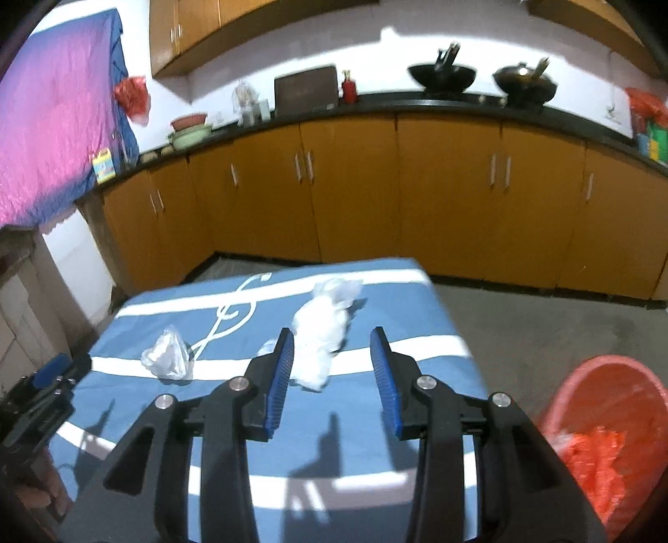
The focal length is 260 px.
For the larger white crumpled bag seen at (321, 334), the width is 57 millimeters.
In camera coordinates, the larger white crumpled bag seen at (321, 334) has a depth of 245 millimeters.
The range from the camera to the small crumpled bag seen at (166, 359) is 225 millimeters.
